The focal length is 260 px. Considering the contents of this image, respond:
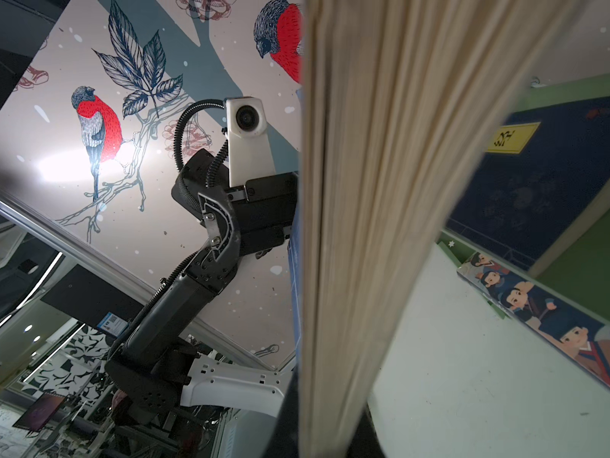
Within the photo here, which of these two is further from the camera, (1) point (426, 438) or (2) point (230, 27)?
(2) point (230, 27)

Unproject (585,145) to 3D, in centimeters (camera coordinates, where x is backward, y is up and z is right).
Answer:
(-16.9, 5.6, 20.0)

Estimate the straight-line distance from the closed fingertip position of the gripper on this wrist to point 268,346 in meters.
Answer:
0.833

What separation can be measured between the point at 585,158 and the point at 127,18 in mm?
794

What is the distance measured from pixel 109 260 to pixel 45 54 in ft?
1.497

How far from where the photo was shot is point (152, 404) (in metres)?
0.428

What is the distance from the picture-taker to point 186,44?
589 millimetres

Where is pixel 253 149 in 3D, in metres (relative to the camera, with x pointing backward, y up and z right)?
(-0.264, 0.075, -0.051)

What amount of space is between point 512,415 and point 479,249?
0.295 meters

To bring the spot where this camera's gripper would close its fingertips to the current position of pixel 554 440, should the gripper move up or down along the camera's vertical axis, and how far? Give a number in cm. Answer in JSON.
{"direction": "down", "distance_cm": 19.2}

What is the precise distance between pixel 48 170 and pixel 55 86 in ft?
0.602

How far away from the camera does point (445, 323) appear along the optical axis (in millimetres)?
501

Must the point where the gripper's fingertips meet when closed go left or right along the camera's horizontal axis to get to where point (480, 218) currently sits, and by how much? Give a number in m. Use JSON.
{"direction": "right", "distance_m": 0.152}

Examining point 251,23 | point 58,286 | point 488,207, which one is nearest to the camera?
point 488,207

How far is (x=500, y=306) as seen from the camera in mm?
297

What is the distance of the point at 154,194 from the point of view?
69.0 centimetres

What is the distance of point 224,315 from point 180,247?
0.236m

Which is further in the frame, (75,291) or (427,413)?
(75,291)

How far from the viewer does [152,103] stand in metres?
0.623

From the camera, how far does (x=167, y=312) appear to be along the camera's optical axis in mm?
386

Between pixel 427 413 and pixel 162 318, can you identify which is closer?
pixel 162 318

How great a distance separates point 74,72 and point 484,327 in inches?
38.19

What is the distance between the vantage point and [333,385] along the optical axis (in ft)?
0.212

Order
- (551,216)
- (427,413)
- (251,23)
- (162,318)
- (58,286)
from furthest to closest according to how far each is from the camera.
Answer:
(58,286)
(251,23)
(427,413)
(162,318)
(551,216)

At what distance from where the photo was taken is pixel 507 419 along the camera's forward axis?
1.114ft

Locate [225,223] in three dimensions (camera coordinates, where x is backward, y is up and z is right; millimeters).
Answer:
(-237, 5, -71)

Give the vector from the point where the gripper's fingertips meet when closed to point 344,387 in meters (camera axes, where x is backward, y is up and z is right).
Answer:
(0.030, 0.012, 0.005)
